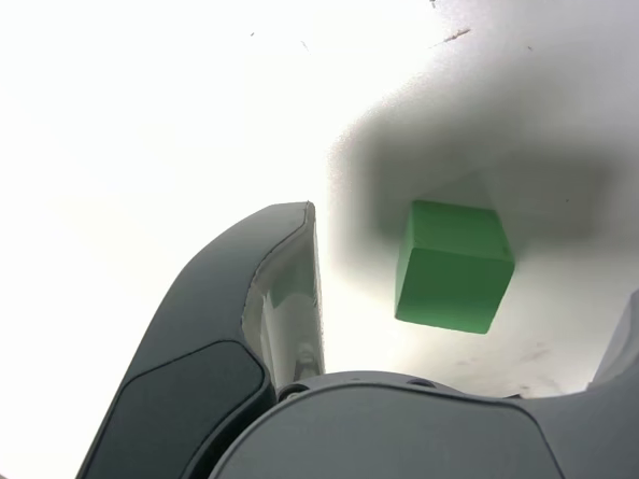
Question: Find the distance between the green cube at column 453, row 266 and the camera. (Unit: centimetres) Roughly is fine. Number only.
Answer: 17

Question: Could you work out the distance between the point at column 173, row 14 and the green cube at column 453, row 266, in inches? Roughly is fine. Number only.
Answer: 6

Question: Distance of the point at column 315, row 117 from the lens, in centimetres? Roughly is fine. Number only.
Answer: 18

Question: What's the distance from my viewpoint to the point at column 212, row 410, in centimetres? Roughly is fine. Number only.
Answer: 6

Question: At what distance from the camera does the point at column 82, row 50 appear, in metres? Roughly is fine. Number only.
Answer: 0.18

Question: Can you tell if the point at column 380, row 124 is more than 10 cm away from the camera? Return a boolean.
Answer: true

